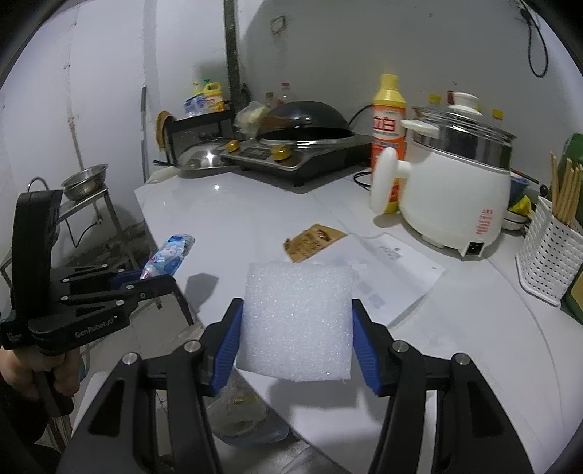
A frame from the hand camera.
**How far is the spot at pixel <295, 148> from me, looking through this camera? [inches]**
18.5 in.

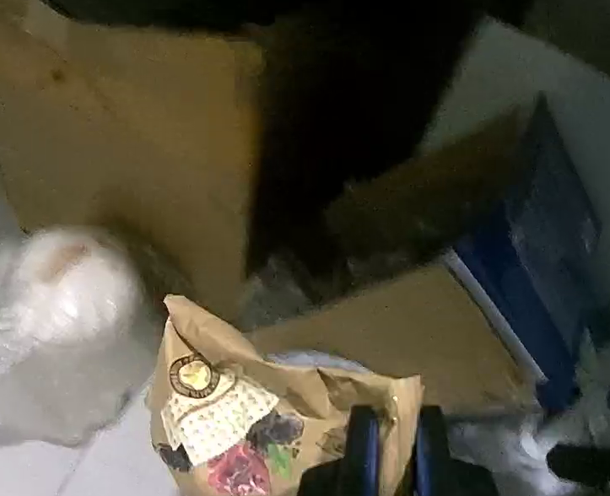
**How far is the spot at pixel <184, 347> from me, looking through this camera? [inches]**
6.1 in.

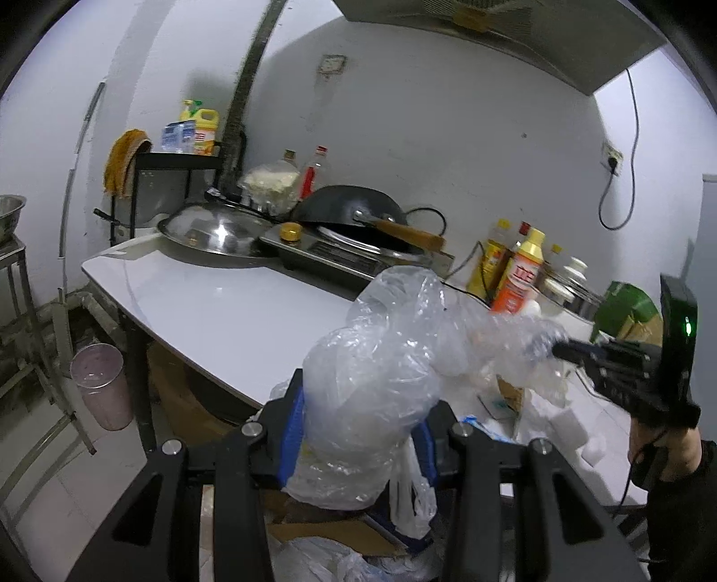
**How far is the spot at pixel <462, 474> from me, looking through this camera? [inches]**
2.4 in.

